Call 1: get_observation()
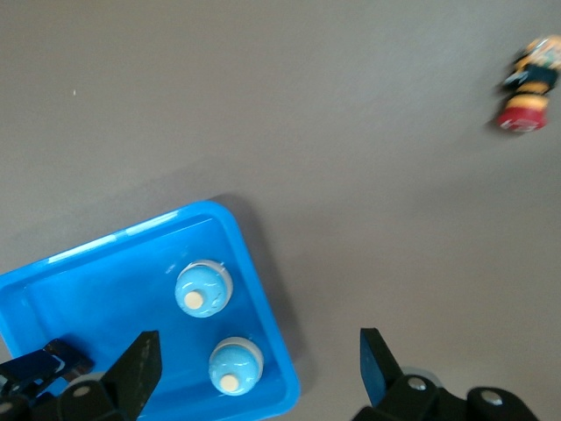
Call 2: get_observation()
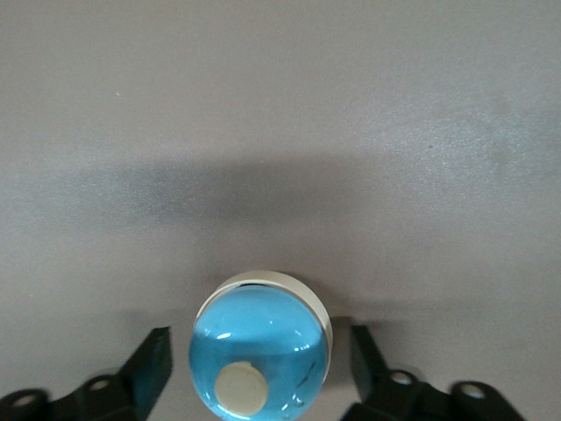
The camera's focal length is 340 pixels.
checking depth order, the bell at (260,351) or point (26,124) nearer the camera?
The bell at (260,351) and point (26,124) differ in depth, and the closer of them is the bell at (260,351).
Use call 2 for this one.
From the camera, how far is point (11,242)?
Point (11,242) is at a depth of 182 mm.
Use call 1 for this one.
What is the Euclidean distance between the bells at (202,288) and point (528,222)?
distance from the bells at (202,288) to point (528,222) is roughly 350 mm
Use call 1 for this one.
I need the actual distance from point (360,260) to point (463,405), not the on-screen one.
Point (463,405) lies at a distance from point (360,260) of about 281 mm.
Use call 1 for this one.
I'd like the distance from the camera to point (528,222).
Seen from the camera, point (528,222) lies at a depth of 353 mm.
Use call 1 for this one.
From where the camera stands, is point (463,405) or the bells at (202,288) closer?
Between point (463,405) and the bells at (202,288), the one closer to the camera is point (463,405).
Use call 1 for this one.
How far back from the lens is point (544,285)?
Seen from the camera, point (544,285) lies at a depth of 361 mm.
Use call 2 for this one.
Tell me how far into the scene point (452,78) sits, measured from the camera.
Along the camera's viewing axis, point (452,78) is 140 mm out.
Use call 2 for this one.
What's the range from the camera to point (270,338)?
The camera is separated from point (270,338) by 128 mm.
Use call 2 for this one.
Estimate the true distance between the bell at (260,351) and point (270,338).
The Euclidean distance from the bell at (260,351) to point (270,338) measures 6 mm.
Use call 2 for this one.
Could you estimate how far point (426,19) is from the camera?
Point (426,19) has a depth from the camera of 139 mm.
